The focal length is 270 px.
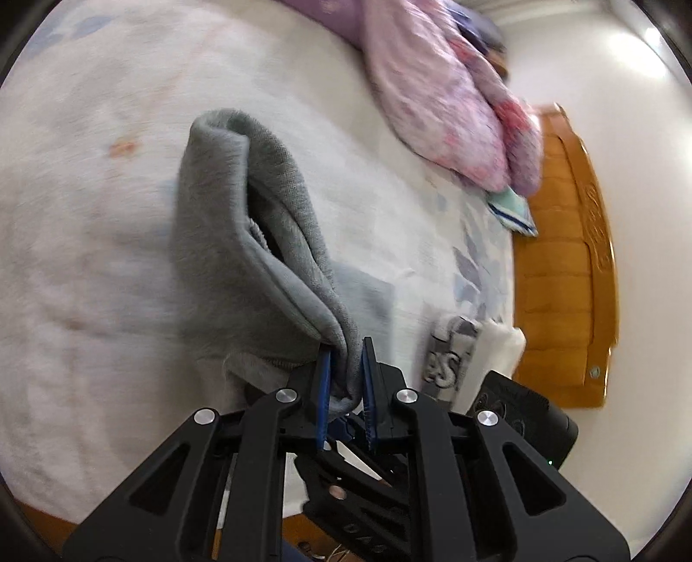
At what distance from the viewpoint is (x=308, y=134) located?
0.339 metres

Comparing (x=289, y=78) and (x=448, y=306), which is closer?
(x=289, y=78)

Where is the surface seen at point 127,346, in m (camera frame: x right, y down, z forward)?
(-0.200, 0.061, 0.175)

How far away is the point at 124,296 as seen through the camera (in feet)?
0.582

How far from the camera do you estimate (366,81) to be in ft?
1.460

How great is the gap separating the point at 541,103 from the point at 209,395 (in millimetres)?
2304

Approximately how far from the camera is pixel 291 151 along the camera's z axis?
318mm

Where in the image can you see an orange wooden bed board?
(562,268)

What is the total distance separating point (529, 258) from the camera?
1.063 meters

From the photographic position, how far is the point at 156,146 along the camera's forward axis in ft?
0.644

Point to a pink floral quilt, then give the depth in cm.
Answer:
(454, 87), 49.8 cm

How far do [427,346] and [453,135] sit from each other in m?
0.480

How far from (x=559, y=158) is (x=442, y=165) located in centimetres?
110.2

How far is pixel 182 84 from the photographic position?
205 millimetres

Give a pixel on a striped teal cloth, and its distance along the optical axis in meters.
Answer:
(513, 212), 0.976 meters

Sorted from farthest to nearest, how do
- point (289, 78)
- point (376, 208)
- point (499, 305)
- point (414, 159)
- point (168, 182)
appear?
point (499, 305)
point (414, 159)
point (376, 208)
point (289, 78)
point (168, 182)

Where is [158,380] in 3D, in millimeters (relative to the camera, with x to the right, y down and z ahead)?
(-179, 96, 191)

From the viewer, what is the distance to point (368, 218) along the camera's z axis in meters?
0.414

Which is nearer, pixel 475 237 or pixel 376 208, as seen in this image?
pixel 376 208

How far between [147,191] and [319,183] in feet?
0.737
